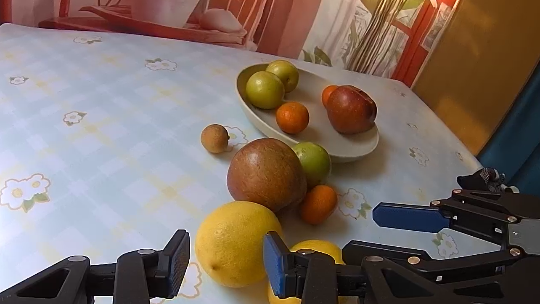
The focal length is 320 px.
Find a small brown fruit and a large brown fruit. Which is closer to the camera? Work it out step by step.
Small brown fruit: at (215, 138), depth ≈ 29.1 cm
Large brown fruit: at (267, 175), depth ≈ 22.0 cm
Compare the depths: 22.0 < 29.1
Closer: large brown fruit
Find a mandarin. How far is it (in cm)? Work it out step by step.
Position in the image: (318, 204)
Edges: (302, 220), (333, 189)
Size in the image = √((333 - 302)² + (220 - 189)²) = 44 px
Actual size ≈ 3.7 cm
Depth = focal length · actual size / size in the image = 320 · 3.7 / 44 = 26.9 cm
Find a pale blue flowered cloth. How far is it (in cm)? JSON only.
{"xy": [63, 131], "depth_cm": 27.7}
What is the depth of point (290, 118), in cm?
34.0
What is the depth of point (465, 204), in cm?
17.3
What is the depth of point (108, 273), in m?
0.092
